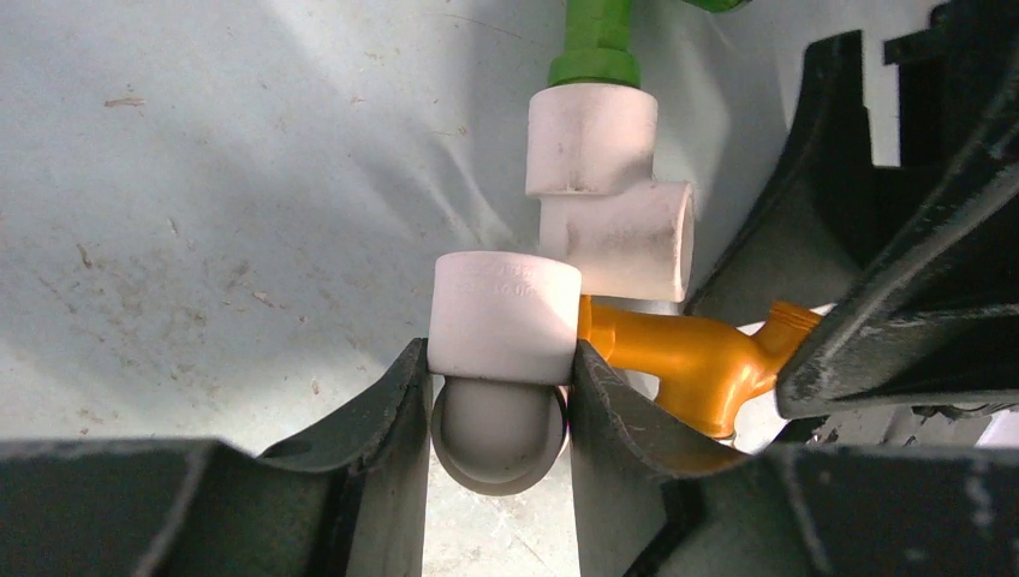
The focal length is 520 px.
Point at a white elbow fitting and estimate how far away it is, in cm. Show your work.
Location: (617, 216)
Endpoints: (609, 84), (609, 295)
Size in the image = 295 - 84 = 211 px
Actual size ~ 5.6 cm
Depth = focal length * actual size / size in the image = 520 * 5.6 / 211 = 13.8 cm
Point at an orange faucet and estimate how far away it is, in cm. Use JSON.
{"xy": [716, 366], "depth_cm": 16.3}
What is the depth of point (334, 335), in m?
0.15
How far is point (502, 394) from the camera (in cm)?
11.5
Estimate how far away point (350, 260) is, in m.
0.15
